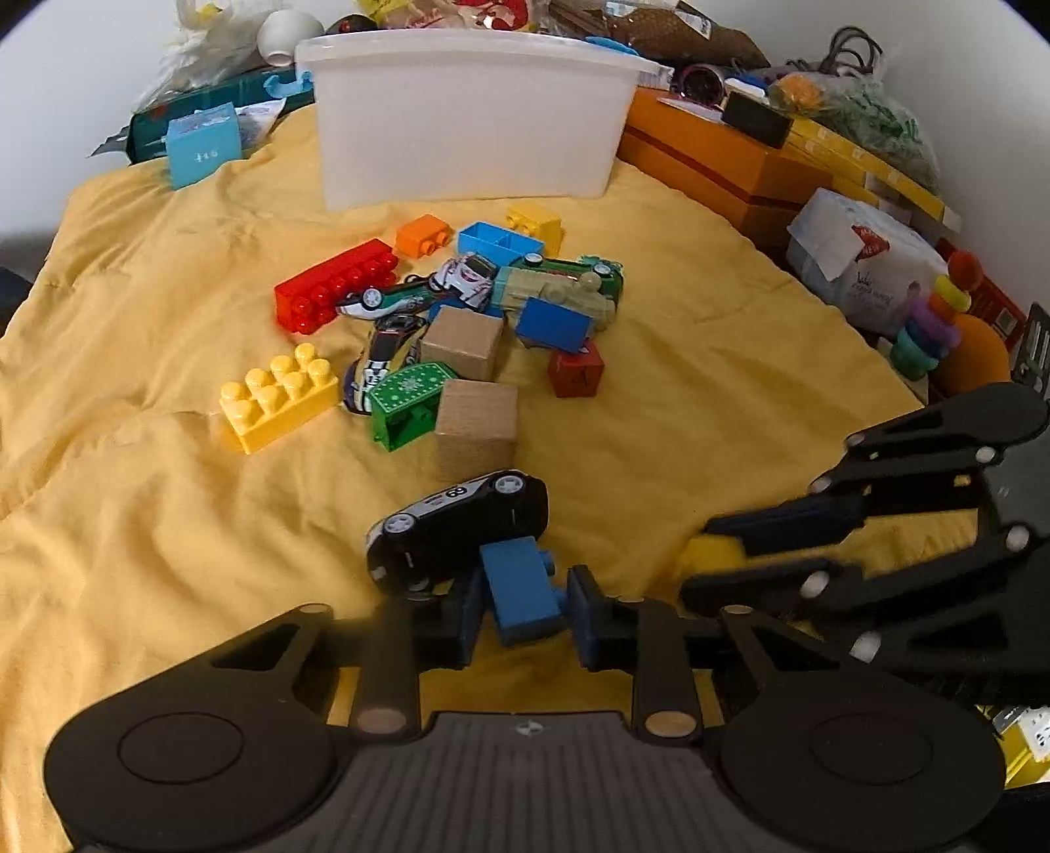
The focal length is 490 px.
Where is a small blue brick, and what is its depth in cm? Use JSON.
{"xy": [521, 587], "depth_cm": 13.5}
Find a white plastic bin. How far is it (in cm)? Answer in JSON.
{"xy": [470, 121], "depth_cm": 28.1}
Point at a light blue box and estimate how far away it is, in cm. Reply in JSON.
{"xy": [199, 144], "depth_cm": 31.8}
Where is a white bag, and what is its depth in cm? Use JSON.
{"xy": [865, 262], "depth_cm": 28.9}
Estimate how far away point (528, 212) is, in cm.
27.9
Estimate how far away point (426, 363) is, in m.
0.19
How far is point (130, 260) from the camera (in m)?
0.25
